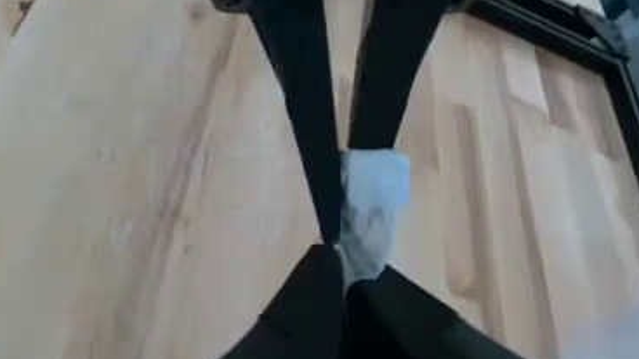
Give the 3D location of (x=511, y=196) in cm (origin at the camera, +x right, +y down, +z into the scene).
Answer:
(15.1, 1.4, 45.6)

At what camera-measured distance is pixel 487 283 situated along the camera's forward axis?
0.40 m

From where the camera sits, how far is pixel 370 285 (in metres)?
0.09

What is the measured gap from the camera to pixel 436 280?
37.8cm

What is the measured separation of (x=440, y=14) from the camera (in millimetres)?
127

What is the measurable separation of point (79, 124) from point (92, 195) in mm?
48

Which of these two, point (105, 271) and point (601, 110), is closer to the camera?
point (105, 271)

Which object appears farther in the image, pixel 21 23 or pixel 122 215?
pixel 21 23

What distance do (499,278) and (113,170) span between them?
26.9 centimetres

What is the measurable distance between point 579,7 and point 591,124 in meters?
0.16

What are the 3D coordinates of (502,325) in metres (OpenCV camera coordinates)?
(0.121, 0.097, 0.382)

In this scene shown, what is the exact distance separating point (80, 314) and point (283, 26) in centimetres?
20.3

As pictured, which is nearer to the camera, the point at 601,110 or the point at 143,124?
the point at 143,124

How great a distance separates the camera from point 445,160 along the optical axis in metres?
0.45

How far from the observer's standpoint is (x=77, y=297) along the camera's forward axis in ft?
0.88

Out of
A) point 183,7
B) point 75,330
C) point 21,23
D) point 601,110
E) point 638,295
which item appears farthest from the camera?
point 601,110

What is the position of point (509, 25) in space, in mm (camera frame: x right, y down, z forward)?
(194, -159, 590)

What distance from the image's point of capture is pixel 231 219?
0.33 meters

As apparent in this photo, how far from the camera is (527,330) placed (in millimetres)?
389

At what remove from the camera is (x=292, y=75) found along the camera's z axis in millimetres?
129

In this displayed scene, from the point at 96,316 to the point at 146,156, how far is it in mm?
100

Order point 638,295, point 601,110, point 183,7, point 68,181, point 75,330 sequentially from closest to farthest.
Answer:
point 75,330
point 68,181
point 183,7
point 638,295
point 601,110

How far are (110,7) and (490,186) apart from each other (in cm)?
31.2
